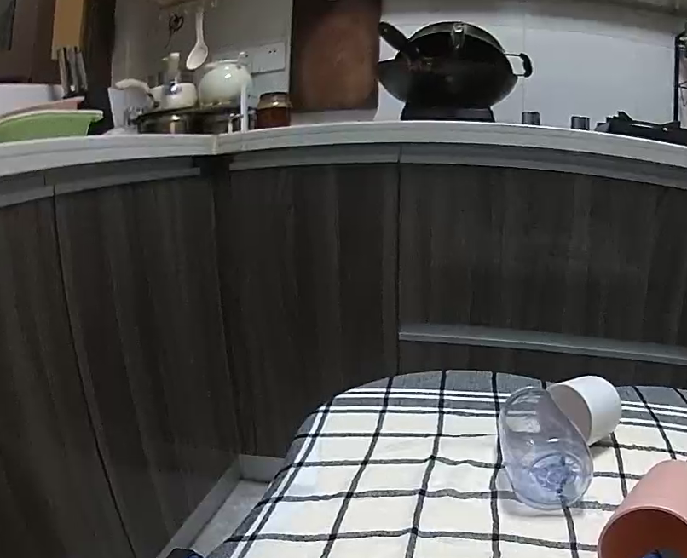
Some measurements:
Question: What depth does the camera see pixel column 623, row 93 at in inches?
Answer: 50.3 inches.

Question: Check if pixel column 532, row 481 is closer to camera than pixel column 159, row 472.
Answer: Yes.

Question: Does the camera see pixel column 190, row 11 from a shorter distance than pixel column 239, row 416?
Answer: No.

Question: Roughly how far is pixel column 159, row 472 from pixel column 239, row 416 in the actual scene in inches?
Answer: 12.2 inches.

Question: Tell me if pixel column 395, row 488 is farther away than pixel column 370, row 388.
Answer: No.

